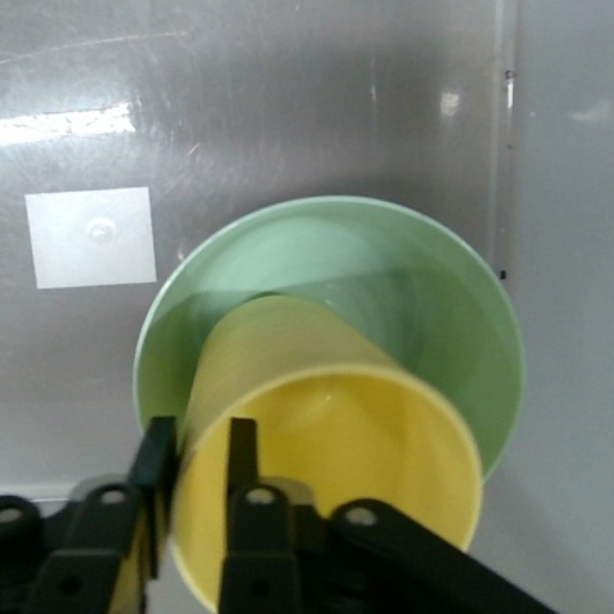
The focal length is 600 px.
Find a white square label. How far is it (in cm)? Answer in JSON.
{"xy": [91, 237], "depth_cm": 21.8}
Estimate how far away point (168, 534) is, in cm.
14.1
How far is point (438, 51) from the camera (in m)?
0.20
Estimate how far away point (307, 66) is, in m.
0.20
